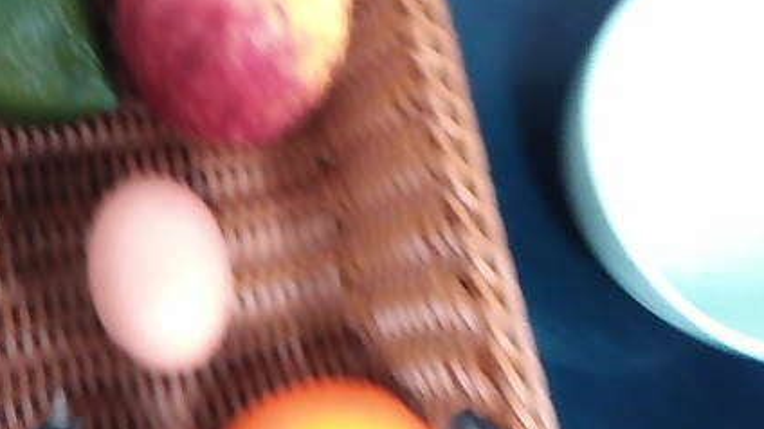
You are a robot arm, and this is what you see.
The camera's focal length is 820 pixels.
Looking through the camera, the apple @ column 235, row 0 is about 22.2 cm away.
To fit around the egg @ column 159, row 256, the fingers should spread 4.3 cm.
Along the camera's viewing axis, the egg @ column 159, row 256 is 24.0 cm out.
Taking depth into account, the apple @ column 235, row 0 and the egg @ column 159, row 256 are 7.6 cm apart.
